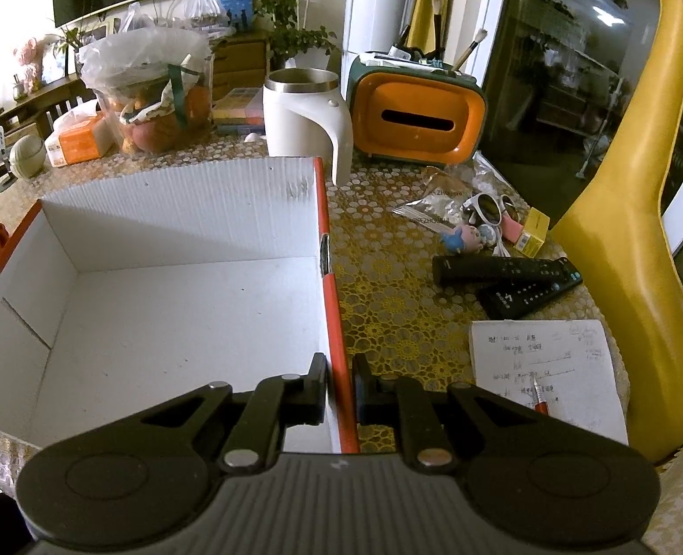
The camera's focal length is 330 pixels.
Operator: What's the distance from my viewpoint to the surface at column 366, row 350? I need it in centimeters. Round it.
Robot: 27 centimeters
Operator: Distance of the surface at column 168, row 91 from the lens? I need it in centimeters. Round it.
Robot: 38 centimeters
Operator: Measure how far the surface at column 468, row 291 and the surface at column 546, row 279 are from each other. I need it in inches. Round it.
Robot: 4 inches
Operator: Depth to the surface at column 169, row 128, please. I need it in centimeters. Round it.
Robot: 43 centimeters
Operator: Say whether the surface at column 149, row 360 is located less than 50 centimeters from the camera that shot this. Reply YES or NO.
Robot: YES
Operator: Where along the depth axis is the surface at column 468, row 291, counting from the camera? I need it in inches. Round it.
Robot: 13 inches
